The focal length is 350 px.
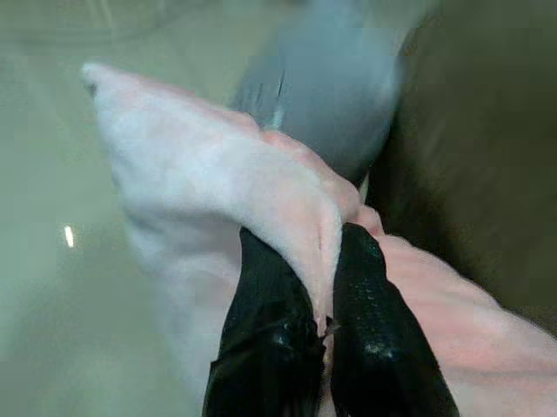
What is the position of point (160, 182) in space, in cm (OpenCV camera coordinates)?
(-3.9, -0.8, 11.5)

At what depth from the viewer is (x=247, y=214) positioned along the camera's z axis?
81mm

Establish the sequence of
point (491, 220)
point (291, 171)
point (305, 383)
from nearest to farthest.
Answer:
point (305, 383), point (291, 171), point (491, 220)

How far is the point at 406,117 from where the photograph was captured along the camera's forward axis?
0.24m

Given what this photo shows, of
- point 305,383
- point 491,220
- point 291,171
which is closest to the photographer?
point 305,383

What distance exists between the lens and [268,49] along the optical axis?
1.100 feet

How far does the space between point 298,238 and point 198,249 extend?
57 millimetres

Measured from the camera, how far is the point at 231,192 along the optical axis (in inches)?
3.54

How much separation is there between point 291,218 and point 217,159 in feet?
0.13

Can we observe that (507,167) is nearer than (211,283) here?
No

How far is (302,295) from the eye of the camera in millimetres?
64

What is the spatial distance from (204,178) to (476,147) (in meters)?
0.16

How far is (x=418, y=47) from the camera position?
11.30 inches

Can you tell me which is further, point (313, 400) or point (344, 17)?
point (344, 17)

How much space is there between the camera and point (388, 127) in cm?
25.0

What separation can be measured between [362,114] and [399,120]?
0.03 meters

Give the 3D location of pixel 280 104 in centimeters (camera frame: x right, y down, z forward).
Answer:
(0.1, -8.0, 27.9)

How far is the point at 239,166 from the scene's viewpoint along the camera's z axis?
0.315 feet

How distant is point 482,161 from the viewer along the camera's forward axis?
0.19m

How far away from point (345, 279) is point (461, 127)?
0.594 ft

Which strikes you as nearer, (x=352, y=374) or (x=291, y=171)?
(x=352, y=374)

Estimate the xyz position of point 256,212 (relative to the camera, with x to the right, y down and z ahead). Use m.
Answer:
(-0.005, 0.001, 0.079)

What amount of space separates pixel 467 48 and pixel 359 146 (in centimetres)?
10.3
